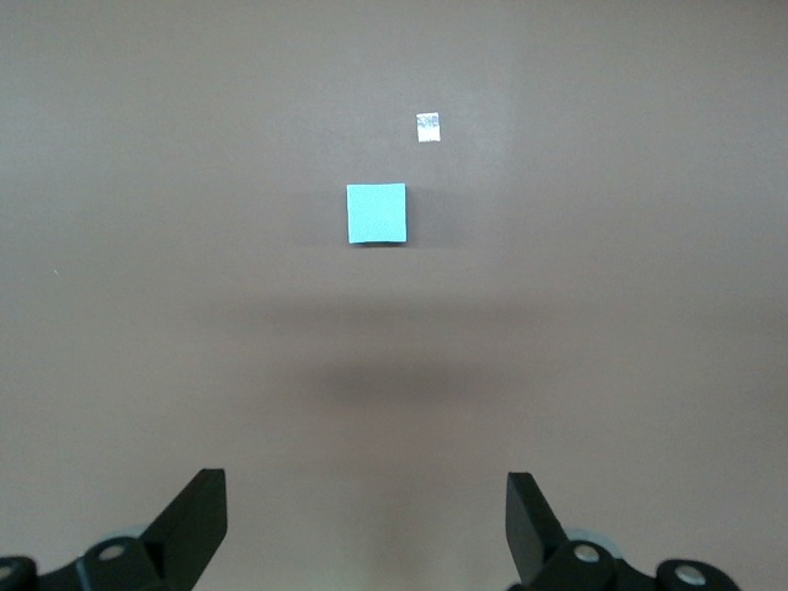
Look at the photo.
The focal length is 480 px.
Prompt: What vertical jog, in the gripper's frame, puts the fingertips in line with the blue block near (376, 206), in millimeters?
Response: Up by 131 millimeters

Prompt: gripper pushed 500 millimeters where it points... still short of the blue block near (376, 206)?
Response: No

